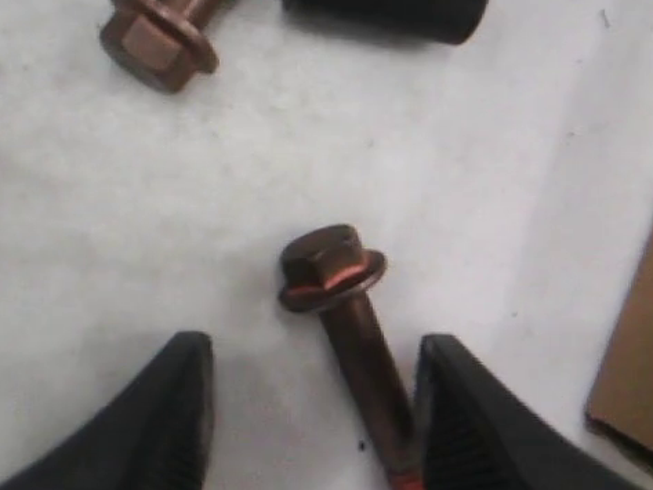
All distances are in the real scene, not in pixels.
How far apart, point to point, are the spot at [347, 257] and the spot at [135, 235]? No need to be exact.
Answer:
4 centimeters.
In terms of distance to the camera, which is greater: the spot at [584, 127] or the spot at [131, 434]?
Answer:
The spot at [584, 127].
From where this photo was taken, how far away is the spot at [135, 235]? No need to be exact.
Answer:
12 centimeters.
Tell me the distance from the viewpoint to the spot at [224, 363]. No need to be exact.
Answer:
13 centimeters.
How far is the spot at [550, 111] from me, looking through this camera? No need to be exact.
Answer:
14 centimeters.
